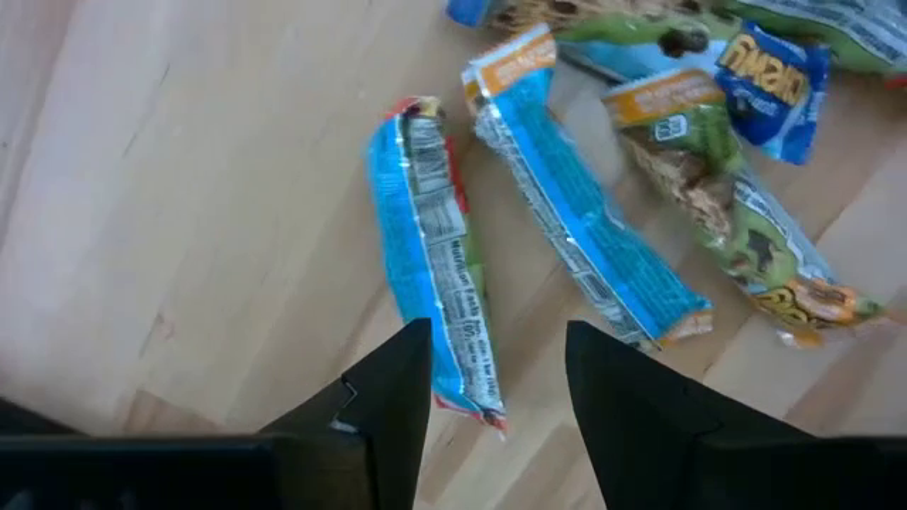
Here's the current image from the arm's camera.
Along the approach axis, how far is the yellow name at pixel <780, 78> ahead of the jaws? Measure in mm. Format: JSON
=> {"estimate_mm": 57}
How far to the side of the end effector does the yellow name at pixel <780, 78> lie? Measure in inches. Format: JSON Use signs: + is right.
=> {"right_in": 4}
